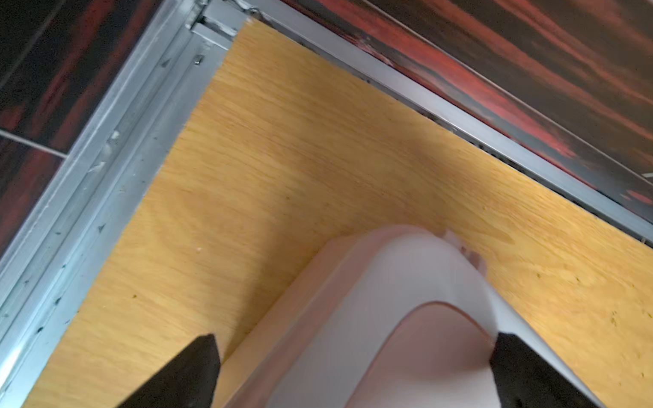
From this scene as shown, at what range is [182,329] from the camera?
225mm

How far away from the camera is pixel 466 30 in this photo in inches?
8.05

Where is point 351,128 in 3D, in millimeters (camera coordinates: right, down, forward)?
(24, -66, 263)

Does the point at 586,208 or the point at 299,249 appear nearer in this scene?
the point at 299,249

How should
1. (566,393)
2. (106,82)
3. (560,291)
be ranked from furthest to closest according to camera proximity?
(560,291)
(106,82)
(566,393)

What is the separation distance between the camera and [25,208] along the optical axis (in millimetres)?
245

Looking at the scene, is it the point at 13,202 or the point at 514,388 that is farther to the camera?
the point at 13,202

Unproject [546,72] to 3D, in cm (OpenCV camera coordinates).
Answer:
(16.9, -9.5, 20.2)

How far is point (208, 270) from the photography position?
0.757ft

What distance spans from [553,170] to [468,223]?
12.6 centimetres

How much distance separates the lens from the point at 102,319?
0.219 meters

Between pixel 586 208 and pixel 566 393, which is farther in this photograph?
pixel 586 208

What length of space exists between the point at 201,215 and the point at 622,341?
439 millimetres

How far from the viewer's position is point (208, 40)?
0.263m

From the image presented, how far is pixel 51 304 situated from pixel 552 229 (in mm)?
451

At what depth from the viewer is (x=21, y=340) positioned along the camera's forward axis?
0.232 meters

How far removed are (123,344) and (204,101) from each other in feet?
0.582

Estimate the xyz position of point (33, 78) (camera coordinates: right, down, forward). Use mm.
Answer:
(-191, -78, 203)

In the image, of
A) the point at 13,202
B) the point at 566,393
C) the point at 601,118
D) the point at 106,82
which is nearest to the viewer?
the point at 566,393

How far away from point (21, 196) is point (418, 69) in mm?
343

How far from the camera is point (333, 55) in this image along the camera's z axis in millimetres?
275

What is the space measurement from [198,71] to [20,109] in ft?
0.378

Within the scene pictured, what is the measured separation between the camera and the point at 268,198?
244 millimetres
